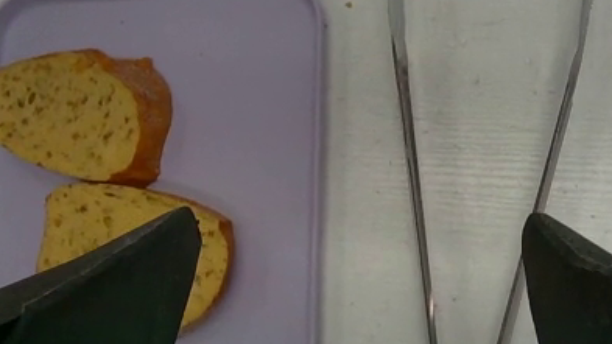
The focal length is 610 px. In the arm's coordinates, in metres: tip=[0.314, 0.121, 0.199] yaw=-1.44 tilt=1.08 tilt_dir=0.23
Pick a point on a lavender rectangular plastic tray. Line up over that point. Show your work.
Lavender rectangular plastic tray: pixel (235, 41)
Going straight down, the gripper lands at: (433, 252)
Error right in the image ≈ -0.117 m
Error up in the image ≈ 0.123 m
Image right, in the arm's axes = (cos(yaw), sin(yaw)) = (cos(-1.44), sin(-1.44)) = (0.130, -0.991)
Image up, in the arm's axes = (-sin(yaw), cos(yaw)) = (0.991, 0.130)
Move = error right × image right + error up × image up = -0.117 × (0.130, -0.991) + 0.123 × (0.991, 0.130) = (0.107, 0.132) m
New position = tip + move = (0.314, 0.121) + (0.107, 0.132) = (0.421, 0.253) m
Distance to move = √(0.107² + 0.132²) = 0.170 m
Lined up before the move (within 0.02 m)? 0.170 ≥ 0.02, so no
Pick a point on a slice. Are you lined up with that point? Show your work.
Slice: pixel (87, 115)
Going straight down, the gripper lands at: (433, 252)
Error right in the image ≈ -0.194 m
Error up in the image ≈ 0.075 m
Image right, in the arm's axes = (cos(yaw), sin(yaw)) = (cos(-1.44), sin(-1.44)) = (0.130, -0.991)
Image up, in the arm's axes = (-sin(yaw), cos(yaw)) = (0.991, 0.130)
Move = error right × image right + error up × image up = -0.194 × (0.130, -0.991) + 0.075 × (0.991, 0.130) = (0.049, 0.202) m
New position = tip + move = (0.314, 0.121) + (0.049, 0.202) = (0.363, 0.323) m
Distance to move = √(0.049² + 0.202²) = 0.208 m
Lined up (within 0.02 m)? 0.208 ≥ 0.02, so no
